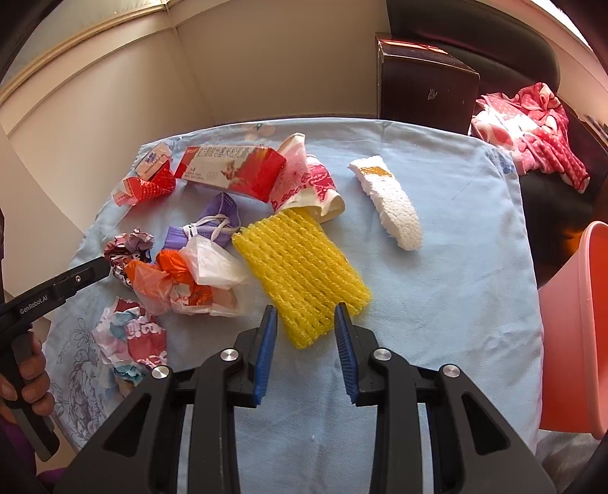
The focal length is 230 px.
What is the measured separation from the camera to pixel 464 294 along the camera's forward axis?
12.9cm

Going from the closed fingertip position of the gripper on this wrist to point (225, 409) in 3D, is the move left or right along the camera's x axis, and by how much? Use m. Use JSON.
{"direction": "left", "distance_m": 0.024}

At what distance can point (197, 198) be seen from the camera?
0.223 metres

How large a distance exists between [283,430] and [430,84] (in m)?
0.489

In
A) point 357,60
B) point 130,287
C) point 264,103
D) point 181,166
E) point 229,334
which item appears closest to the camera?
point 229,334

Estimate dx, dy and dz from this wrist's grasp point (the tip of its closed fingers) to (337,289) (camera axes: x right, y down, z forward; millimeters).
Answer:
(17, -14, 1)

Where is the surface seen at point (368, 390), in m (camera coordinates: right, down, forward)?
(0.021, 0.045, 0.064)

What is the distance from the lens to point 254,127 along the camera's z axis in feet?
0.847

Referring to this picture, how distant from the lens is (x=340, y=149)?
0.225 metres

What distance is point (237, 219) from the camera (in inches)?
7.27

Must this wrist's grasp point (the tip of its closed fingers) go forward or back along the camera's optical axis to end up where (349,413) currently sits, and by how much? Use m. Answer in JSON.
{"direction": "back", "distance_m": 0.023}

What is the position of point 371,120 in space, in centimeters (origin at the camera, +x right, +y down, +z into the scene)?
(7.4, -14.6, 22.5)

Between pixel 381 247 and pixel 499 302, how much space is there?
98 mm

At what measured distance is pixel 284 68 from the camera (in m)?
0.874

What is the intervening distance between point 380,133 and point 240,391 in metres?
0.254

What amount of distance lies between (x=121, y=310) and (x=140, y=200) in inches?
4.91

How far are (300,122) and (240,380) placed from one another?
0.858ft

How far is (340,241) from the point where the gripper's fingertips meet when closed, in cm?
6.4

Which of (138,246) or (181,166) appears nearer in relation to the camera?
(138,246)

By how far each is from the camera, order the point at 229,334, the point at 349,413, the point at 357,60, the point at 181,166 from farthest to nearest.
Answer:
the point at 357,60 → the point at 181,166 → the point at 229,334 → the point at 349,413

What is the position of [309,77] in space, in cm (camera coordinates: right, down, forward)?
(2.1, -83.9, 91.1)

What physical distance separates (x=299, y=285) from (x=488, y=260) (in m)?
0.138

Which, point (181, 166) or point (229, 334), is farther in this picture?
point (181, 166)

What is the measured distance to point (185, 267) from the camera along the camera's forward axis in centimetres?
12.7

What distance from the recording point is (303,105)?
3.501 feet

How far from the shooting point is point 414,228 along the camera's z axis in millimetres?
149

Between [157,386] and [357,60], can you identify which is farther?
[357,60]
